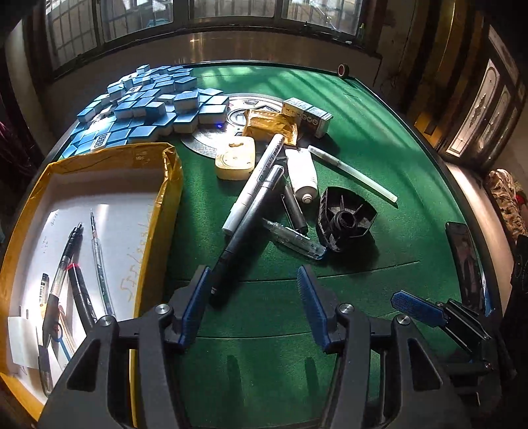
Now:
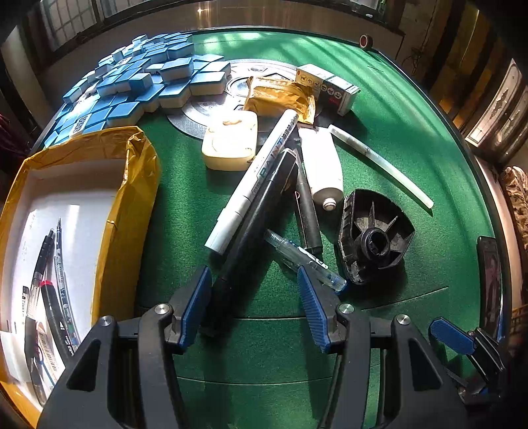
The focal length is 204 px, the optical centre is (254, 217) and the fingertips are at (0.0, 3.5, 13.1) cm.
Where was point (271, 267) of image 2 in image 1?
[268, 243]
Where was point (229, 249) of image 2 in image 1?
[235, 234]
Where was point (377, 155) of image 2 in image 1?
[347, 165]
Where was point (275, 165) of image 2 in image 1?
[268, 174]
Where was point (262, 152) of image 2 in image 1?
[259, 165]
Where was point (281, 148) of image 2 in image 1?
[273, 162]
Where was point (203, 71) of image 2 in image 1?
[208, 103]
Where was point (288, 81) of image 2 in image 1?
[276, 113]
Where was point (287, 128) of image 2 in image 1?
[277, 147]
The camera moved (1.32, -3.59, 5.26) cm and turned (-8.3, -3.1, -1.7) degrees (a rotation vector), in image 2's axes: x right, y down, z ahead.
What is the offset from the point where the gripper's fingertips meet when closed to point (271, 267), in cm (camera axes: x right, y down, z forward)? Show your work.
In image 1: (268, 243)
Lens distortion: small
Without the rotation = (268, 243) rotated by (8.3, 3.1, 1.7) degrees = (279, 214)
Shift in y = 214 − 267 = -53 px
Pixels from centre = 214 − 217 = -3 px
Depth = (focal length × move down − pixels from centre × move ahead) ÷ shift = (204 × (-3.59) − (-3) × 5.26) ÷ (-53) = (-732.36 − (-15.78)) ÷ (-53) = -716.58 ÷ (-53) = 13.5 cm
Right of the camera = (x − centre x) × depth ÷ focal length = (271 − 254) × 13.5 ÷ 204 = 1.1 cm
Down from the camera = (y − centre y) × depth ÷ focal length = (267 − 217) × 13.5 ÷ 204 = 3.3 cm
From the fingertips = (right, down, depth) − fingertips = (1.1, 3.3, 13.5) − (0.0, 3.5, 13.1) = (1.1, -0.2, 0.4) cm
Between the fingers? yes
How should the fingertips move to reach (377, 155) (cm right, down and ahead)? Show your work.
In image 1: (347, 165)
Lens distortion: too large to triangulate
Depth by eye ≈ 17.1 cm
Right of the camera ≈ 12.4 cm
Down from the camera ≈ -6.2 cm
From the fingertips = (right, down, depth) − fingertips = (12.4, -6.2, 17.1) − (0.0, 3.5, 13.1) = (12.4, -9.7, 4.0) cm
Between the fingers? no
